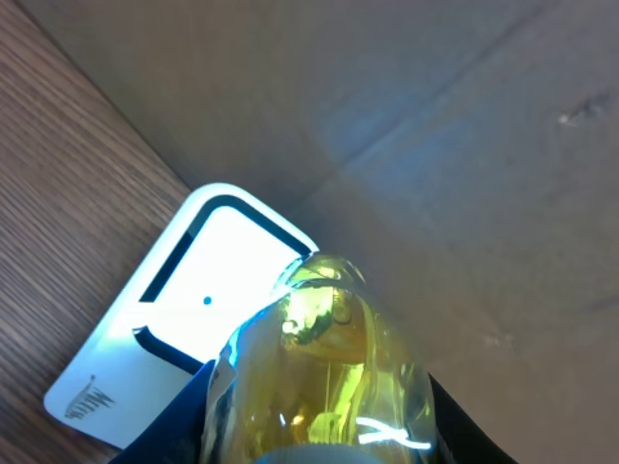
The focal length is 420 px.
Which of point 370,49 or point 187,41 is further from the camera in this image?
point 187,41

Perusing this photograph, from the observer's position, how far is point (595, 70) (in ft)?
0.53

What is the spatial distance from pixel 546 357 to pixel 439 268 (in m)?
0.08

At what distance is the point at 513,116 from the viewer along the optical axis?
18.7cm

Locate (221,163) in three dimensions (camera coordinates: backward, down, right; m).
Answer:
(-0.299, -0.049, -0.062)

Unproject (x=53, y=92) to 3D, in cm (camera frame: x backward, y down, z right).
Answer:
(-28.6, -9.4, -17.2)

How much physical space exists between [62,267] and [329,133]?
0.17 meters

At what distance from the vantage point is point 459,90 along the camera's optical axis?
193 millimetres

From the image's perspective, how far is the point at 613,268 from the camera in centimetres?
19.9

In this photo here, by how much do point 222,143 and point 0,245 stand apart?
0.458 ft

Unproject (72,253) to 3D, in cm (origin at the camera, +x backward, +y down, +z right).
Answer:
(-24.6, 1.2, -13.7)

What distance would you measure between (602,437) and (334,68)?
27.9cm

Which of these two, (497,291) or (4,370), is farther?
(497,291)

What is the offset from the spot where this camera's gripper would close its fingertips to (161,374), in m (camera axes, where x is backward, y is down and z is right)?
(-0.089, 0.028, -0.068)

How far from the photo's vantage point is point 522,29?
6.63 inches

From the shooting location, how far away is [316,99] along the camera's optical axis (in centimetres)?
23.5

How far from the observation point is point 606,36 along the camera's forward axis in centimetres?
15.6

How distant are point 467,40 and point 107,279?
0.758 ft

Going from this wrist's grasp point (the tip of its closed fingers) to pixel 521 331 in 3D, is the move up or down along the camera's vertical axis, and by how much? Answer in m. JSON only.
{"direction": "down", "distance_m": 0.026}

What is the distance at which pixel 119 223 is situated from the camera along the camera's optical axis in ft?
0.89

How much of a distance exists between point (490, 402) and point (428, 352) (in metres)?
0.06

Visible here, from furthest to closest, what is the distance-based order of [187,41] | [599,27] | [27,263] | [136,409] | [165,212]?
[165,212]
[187,41]
[27,263]
[136,409]
[599,27]

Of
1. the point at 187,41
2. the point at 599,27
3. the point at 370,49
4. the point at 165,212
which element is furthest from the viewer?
the point at 165,212

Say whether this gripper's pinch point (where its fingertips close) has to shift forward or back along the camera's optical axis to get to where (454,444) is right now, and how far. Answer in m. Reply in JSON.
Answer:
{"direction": "back", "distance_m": 0.034}

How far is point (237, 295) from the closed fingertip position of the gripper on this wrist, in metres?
0.12

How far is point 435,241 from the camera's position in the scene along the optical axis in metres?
0.24

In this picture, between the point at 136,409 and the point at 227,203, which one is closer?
the point at 136,409
